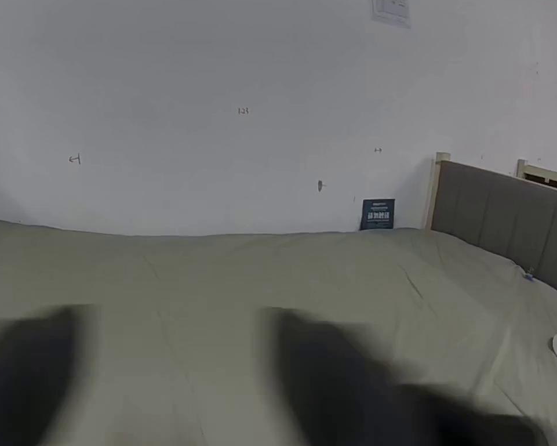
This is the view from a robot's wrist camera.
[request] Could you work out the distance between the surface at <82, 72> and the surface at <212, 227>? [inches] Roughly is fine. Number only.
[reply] 31
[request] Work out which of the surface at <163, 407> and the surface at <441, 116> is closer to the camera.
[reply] surface at <163, 407>
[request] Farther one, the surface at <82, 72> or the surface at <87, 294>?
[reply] surface at <82, 72>
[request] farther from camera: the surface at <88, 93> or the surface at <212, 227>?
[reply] surface at <212, 227>
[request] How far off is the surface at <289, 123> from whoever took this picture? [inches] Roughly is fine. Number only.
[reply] 49
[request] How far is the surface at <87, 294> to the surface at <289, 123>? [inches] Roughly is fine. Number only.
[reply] 37
